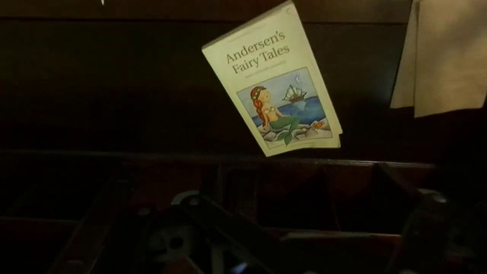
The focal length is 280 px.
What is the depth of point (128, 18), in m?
0.362
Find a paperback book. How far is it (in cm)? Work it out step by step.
Pixel: (274, 84)
Edges: (245, 23), (312, 147)
Size in pixels = sqrt((312 - 245)^2 + (147 - 23)^2) = 141 px
True size: about 20.7 cm
Distance = focal length * true size / size in pixels = 280 * 20.7 / 141 = 41.1 cm
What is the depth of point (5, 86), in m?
0.432
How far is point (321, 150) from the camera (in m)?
0.467
